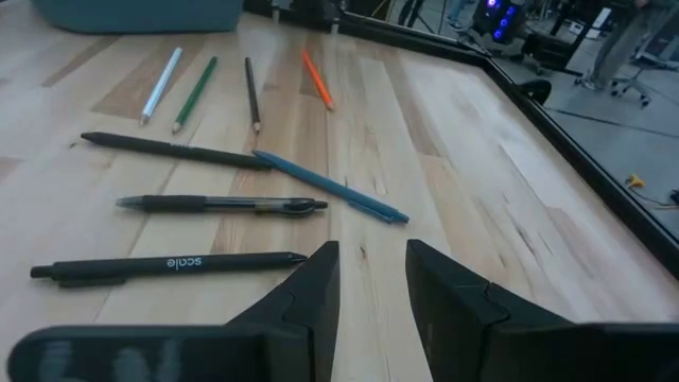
Which direction, right or left, would a robot push the blue pen seen at <362, 202> to get it to the matte black pen seen at <152, 203>?
A: right B: left
B
Is 0.094 m forward too short, in the sense that the gripper's fingertips would stop short of the blue pen seen at <362, 202>?
A: No B: Yes
B
